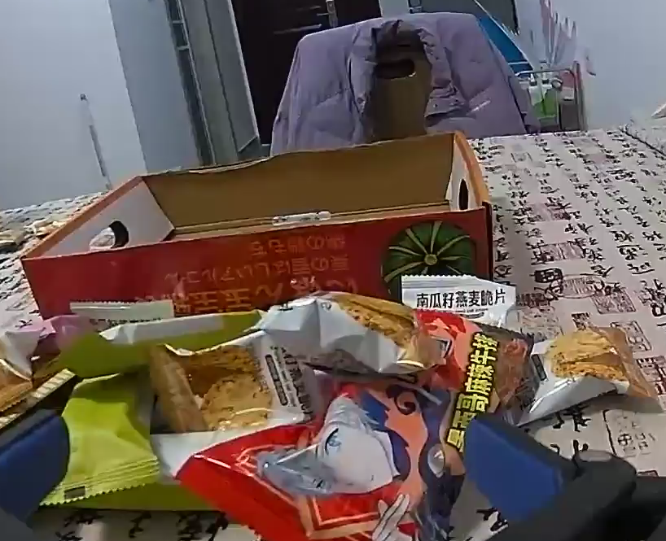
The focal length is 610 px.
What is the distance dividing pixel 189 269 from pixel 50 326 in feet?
0.314

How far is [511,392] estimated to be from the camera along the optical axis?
26.1cm

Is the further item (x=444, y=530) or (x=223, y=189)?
(x=223, y=189)

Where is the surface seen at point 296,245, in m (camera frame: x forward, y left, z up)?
(0.365, 0.022, 0.015)

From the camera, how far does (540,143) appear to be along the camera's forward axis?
2.469 ft

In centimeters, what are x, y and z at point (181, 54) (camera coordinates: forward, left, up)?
(364.0, 94.7, 139.7)

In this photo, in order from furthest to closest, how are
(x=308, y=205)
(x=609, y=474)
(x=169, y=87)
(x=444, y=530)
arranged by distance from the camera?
(x=169, y=87), (x=308, y=205), (x=444, y=530), (x=609, y=474)

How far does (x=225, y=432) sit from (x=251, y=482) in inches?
2.65

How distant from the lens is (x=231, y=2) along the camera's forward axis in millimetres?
4592

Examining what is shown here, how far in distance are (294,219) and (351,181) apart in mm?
68

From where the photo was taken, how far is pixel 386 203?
22.81 inches

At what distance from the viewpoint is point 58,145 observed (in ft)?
9.494

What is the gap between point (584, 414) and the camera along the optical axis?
26.7cm

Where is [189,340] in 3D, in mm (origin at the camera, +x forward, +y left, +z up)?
(307, 74, -36)

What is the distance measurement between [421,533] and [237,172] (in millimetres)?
450

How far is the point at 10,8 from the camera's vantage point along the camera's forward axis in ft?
8.547

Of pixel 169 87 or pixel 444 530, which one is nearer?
pixel 444 530

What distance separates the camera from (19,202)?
3.024 metres

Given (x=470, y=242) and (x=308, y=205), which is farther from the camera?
(x=308, y=205)

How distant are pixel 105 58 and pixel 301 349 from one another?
9.577ft

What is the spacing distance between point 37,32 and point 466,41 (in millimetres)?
2370

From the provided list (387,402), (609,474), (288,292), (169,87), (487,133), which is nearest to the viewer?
(609,474)

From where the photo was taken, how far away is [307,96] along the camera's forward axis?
53.32 inches
